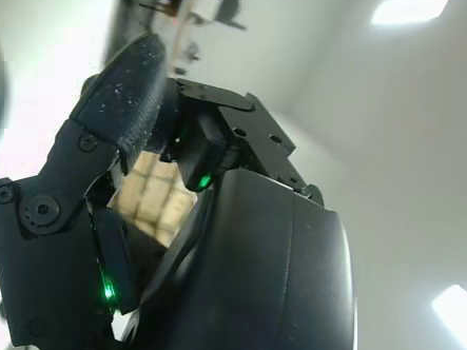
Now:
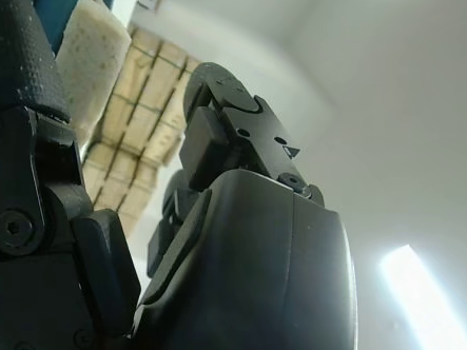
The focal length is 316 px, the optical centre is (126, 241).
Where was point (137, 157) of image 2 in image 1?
[154, 223]
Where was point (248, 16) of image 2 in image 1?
[242, 87]
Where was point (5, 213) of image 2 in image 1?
moved
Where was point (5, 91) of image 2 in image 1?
moved
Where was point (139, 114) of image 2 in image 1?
[151, 183]
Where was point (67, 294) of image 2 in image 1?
moved
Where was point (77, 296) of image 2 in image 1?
moved
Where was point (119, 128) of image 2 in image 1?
[134, 198]
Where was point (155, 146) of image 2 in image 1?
[169, 210]
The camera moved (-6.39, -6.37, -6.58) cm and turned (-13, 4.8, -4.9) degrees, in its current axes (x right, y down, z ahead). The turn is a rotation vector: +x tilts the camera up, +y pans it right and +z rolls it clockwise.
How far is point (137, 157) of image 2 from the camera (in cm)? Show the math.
Same point in image 1: (154, 223)
Lens distortion: small
Corrected for the turn = (154, 223) rotated by (13, -4.8, 4.9) degrees = (133, 151)
Disparity in y = 151 - 157 = -6 px, too small to triangulate
Depth ≈ 378.8 cm
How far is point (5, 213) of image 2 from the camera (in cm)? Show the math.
Same point in image 1: it moved, so can't triangulate
Depth ≈ 7.3 cm
